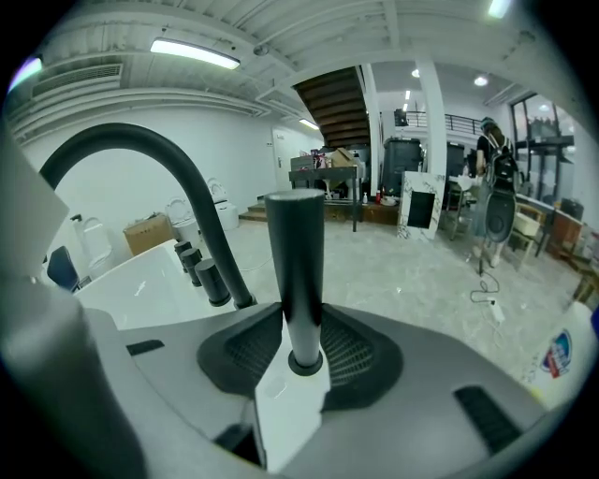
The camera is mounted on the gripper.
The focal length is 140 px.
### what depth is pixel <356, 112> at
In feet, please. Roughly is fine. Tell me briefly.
8 ft.

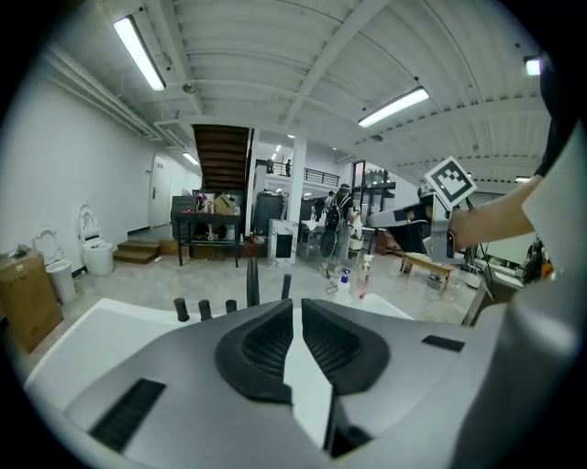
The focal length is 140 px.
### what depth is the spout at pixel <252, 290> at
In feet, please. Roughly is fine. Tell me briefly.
1 ft.

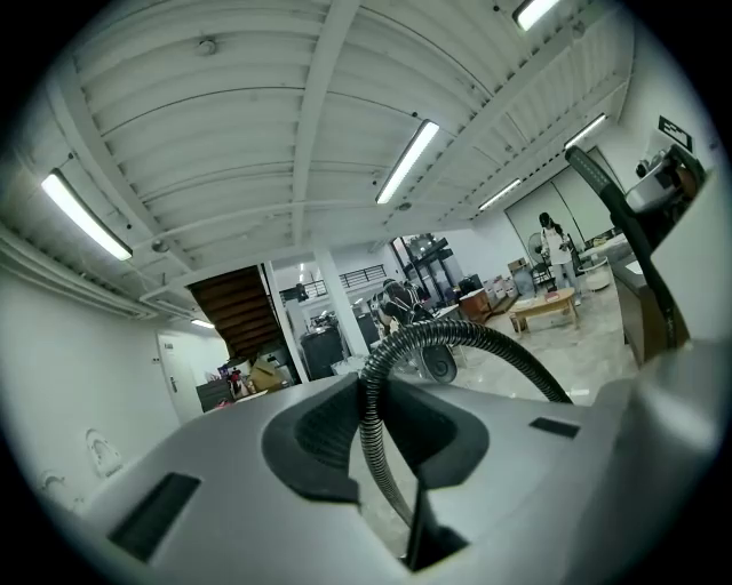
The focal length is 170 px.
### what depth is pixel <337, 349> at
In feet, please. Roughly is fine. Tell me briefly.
8 ft.

